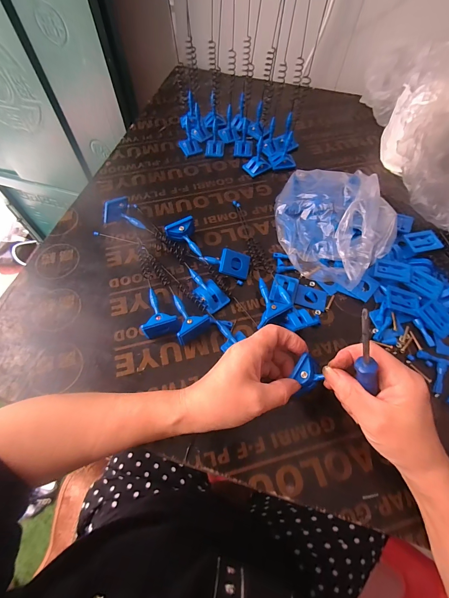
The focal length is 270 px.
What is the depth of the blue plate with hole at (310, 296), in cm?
38.1
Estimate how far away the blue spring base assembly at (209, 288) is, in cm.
37.8
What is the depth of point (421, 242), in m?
0.400
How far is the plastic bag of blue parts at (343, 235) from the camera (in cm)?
40.7
